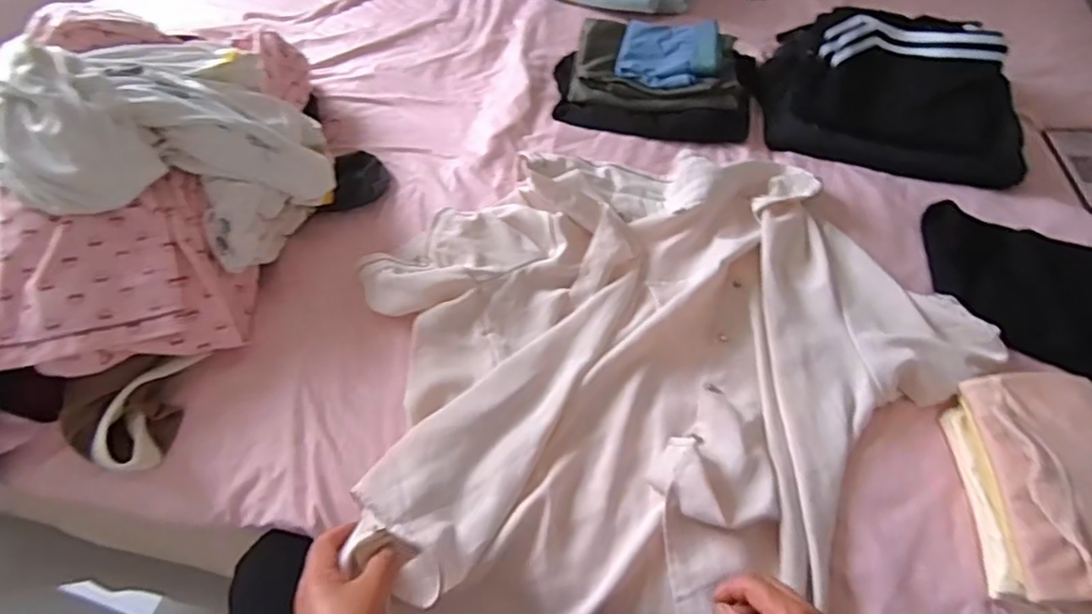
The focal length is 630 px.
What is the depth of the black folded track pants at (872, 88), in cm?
88.8
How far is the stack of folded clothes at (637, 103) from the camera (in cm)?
93.7
